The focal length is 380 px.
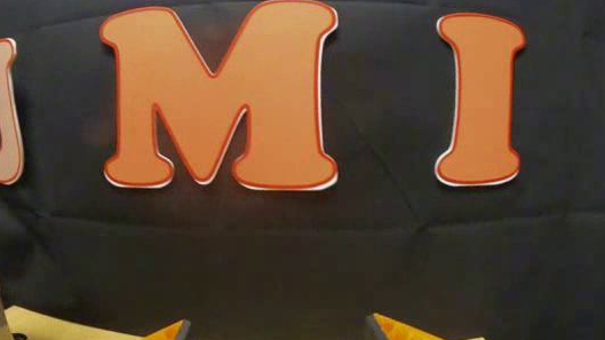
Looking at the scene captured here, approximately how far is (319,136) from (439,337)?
0.48 m

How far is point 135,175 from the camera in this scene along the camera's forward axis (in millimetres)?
507

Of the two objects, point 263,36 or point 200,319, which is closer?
point 263,36

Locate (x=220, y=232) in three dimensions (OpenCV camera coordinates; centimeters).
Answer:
(-12.2, 10.8, 53.0)

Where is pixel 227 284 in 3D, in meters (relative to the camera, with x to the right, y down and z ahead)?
(-0.118, 0.210, 0.554)

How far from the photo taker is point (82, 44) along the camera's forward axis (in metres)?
0.48

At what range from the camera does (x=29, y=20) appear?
1.564ft

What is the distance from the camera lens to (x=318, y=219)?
1.720 feet

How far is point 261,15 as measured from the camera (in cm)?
46.7

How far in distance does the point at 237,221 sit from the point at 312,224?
0.363 ft

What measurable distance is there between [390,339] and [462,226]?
0.47m

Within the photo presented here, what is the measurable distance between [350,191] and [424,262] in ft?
0.61

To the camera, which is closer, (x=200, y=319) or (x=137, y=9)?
(x=137, y=9)

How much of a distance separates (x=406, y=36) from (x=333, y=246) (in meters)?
0.37

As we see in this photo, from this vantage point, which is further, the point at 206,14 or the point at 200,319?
the point at 200,319

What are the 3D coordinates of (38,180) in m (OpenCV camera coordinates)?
(-0.462, 0.023, 0.521)

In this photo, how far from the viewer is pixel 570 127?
0.50 m

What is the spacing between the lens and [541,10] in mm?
472

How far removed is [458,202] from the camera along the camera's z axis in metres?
0.52

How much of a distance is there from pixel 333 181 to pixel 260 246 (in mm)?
157

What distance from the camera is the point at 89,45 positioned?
478mm
